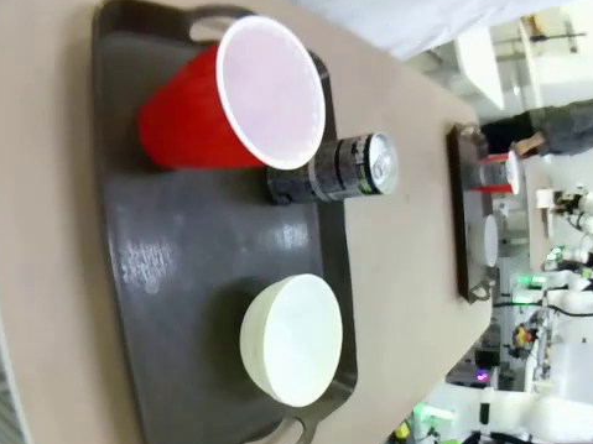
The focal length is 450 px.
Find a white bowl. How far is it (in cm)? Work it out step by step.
Pixel: (292, 339)
Endpoints: (290, 276), (290, 406)
Size in pixels = 406 - 276 = 130 px
Real size ≈ 10.6 cm
Distance = focal length × real size / size in pixels = 450 × 10.6 / 130 = 36.7 cm
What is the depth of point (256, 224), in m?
0.405
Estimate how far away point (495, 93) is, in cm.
144.9
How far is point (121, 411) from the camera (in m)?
0.298
